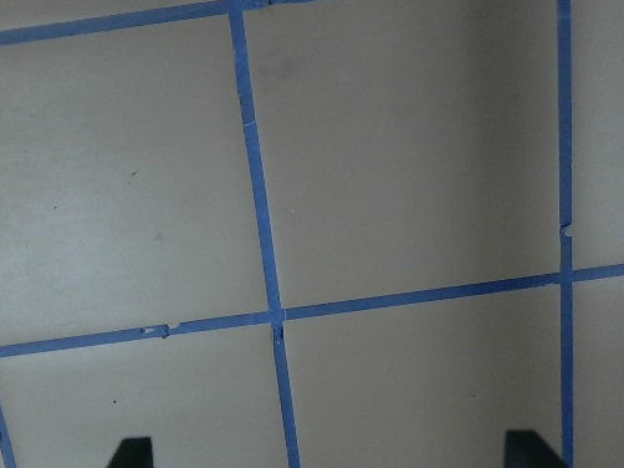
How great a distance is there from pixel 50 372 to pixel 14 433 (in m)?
0.068

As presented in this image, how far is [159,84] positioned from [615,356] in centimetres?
43.5

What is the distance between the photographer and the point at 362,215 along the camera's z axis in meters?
0.459

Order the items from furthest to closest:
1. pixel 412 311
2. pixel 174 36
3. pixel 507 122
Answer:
pixel 412 311 > pixel 507 122 > pixel 174 36

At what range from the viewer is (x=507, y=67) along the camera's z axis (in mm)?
440

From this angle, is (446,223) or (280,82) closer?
(280,82)

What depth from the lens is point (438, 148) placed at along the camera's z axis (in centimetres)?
45.1

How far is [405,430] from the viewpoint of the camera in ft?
1.660

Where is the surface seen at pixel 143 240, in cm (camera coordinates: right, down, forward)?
(-13.3, 0.5, 45.2)

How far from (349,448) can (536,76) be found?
340mm

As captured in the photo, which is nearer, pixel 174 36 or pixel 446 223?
pixel 174 36

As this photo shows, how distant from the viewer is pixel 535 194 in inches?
18.30

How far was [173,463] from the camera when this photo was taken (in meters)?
0.499

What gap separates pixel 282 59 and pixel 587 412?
0.395m

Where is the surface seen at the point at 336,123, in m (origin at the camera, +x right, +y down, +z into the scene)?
(0.018, -0.083, 0.441)

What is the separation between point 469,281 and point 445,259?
0.092 ft

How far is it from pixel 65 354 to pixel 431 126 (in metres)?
0.348

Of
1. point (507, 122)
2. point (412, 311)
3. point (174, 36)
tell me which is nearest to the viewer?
point (174, 36)

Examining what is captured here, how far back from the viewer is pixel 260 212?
0.453 m

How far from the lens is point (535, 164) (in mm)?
459

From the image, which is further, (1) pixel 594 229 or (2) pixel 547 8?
(1) pixel 594 229

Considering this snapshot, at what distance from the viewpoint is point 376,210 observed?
0.459 metres

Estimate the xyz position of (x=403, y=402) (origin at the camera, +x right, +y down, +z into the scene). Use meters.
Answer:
(0.078, 0.145, 0.500)
